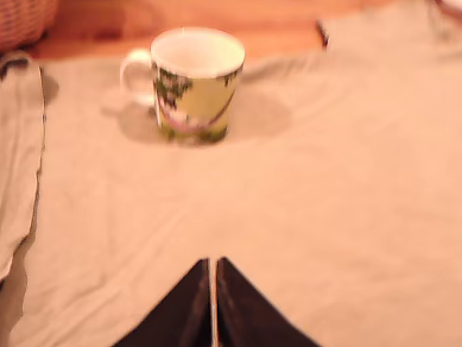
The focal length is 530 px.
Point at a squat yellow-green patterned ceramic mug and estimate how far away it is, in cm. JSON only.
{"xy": [211, 56], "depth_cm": 49.8}
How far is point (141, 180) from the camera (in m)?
0.448
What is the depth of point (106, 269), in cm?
37.3
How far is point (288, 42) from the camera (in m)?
0.670
